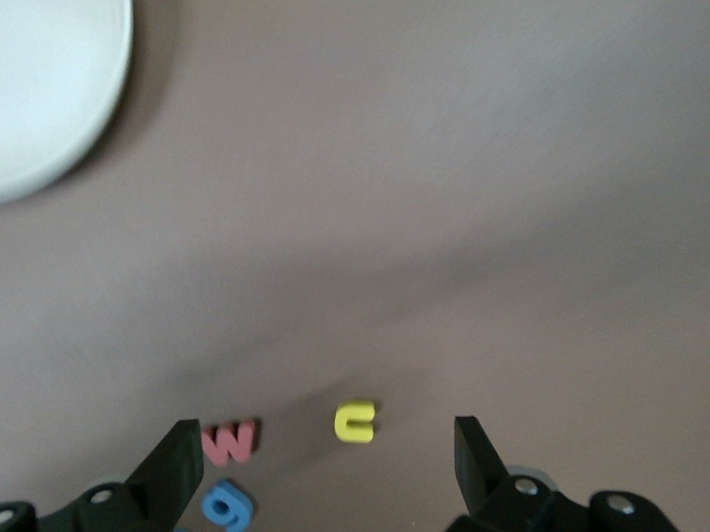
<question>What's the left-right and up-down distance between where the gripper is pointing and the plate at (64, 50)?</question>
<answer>left: 14.8 centimeters, up: 16.9 centimeters</answer>
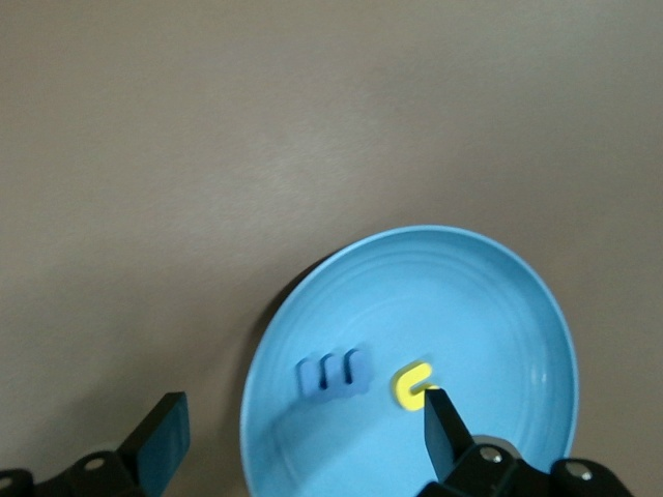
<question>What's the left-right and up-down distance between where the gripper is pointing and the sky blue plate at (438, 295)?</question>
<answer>right: 7.3 centimeters, up: 2.5 centimeters</answer>
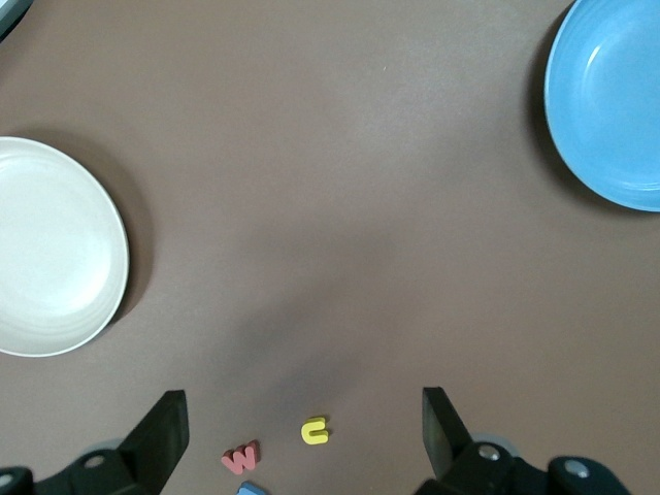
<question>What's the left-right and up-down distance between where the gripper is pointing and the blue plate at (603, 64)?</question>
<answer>right: 22.9 centimeters, up: 18.8 centimeters</answer>
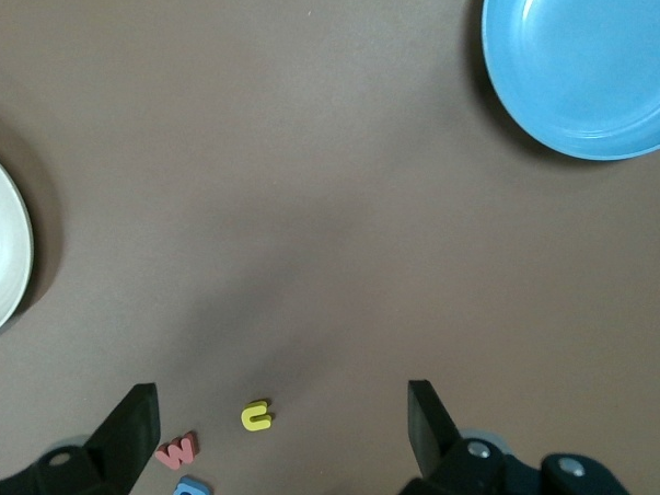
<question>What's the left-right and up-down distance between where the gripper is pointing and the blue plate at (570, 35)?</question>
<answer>right: 20.7 centimeters, up: 19.0 centimeters</answer>
